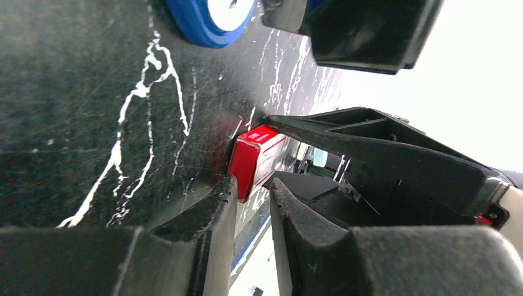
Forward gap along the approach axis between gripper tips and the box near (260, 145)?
About 14 mm
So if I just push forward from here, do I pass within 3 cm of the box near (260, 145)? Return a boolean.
True
